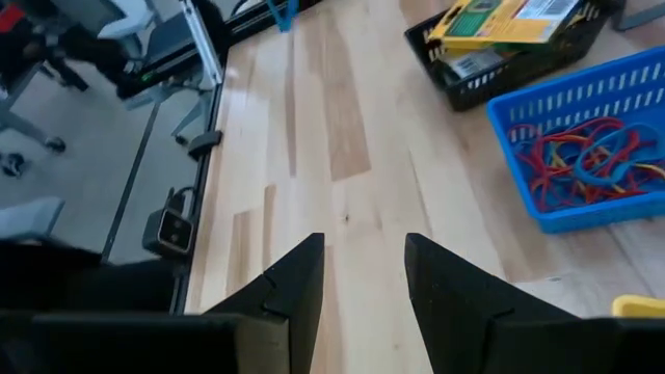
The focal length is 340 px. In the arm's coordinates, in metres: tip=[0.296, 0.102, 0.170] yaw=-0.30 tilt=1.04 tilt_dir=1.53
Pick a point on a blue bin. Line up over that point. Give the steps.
Blue bin: pixel (617, 88)
Going straight down, the gripper lands at: (450, 348)
Error right in the image ≈ 0.165 m
Error up in the image ≈ 0.166 m
Image right, in the arm's axes = (cos(yaw), sin(yaw)) = (cos(-0.30), sin(-0.30)) = (0.955, -0.296)
Image up, in the arm's axes = (-sin(yaw), cos(yaw)) = (0.296, 0.955)
Move = error right × image right + error up × image up = 0.165 × (0.955, -0.296) + 0.166 × (0.296, 0.955) = (0.207, 0.110) m
Target = tip + move = (0.296, 0.102) + (0.207, 0.110) = (0.503, 0.212) m
Distance to move = √(0.207² + 0.110²) = 0.234 m
Lined up to begin with (within 0.02 m)? 0.234 ≥ 0.02, so no
